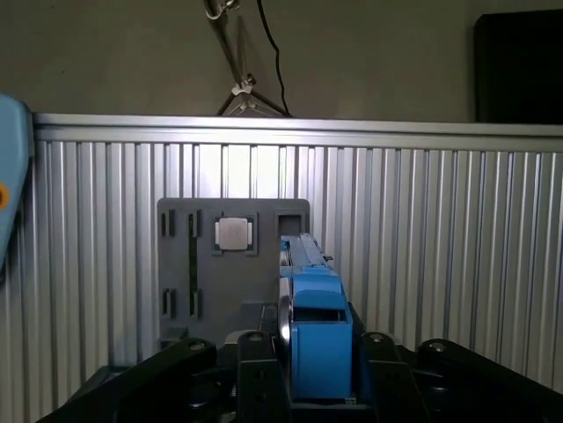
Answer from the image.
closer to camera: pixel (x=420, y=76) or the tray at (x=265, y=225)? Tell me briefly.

The tray at (x=265, y=225) is closest.

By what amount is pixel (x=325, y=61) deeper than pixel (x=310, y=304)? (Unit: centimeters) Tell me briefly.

I'd say 110.0 centimeters.

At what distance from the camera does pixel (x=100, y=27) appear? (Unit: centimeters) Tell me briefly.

Pixel (x=100, y=27) sits about 125.4 centimeters away.

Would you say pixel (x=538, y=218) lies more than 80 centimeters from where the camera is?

no

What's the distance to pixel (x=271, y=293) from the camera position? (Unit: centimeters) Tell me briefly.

I'd say 48.0 centimeters.

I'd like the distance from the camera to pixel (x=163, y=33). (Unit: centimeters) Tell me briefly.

It's 125.6 centimeters away.

